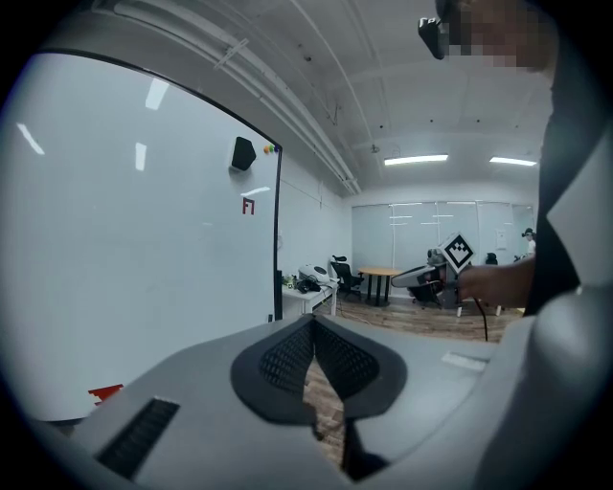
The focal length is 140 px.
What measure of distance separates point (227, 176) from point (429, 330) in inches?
115.04

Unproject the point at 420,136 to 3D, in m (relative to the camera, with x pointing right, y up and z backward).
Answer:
(2.312, 2.231, -2.098)

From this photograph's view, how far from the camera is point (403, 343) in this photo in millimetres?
60

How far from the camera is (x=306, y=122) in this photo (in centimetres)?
143.5

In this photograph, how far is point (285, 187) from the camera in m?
2.002

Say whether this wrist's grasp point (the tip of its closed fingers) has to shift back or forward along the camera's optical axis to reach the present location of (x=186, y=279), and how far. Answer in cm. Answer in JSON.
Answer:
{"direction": "forward", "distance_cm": 19.5}

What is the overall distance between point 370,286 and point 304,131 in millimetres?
3271

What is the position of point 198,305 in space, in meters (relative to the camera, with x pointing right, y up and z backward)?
(-0.304, -0.170, -0.327)

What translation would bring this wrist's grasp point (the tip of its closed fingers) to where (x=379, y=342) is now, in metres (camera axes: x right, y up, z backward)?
(0.031, 0.000, 0.045)

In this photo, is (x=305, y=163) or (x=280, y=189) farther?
(x=305, y=163)

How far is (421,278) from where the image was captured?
263 millimetres

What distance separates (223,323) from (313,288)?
4.171 feet

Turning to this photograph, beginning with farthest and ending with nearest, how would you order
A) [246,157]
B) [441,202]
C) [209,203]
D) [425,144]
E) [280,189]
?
[441,202]
[425,144]
[280,189]
[246,157]
[209,203]

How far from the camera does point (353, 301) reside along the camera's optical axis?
3.020 meters

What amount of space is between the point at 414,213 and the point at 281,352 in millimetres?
3913

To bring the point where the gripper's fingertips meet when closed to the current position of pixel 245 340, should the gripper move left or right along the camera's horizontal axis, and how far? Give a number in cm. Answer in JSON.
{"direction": "left", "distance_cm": 4.4}

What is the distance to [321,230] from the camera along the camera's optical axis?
2881 mm

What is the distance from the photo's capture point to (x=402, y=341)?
0.204 feet

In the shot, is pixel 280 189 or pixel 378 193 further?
pixel 378 193

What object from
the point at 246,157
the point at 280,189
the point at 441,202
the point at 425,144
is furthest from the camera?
the point at 441,202

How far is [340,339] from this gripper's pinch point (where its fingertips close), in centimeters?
3.7

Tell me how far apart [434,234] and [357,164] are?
7.955 ft

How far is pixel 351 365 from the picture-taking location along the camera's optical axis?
65 mm

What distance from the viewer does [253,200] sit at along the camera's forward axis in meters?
0.497

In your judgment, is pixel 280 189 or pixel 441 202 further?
pixel 441 202

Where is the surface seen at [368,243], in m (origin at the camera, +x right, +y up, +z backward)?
(1.522, 0.026, -3.517)

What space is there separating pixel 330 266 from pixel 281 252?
161.3 centimetres
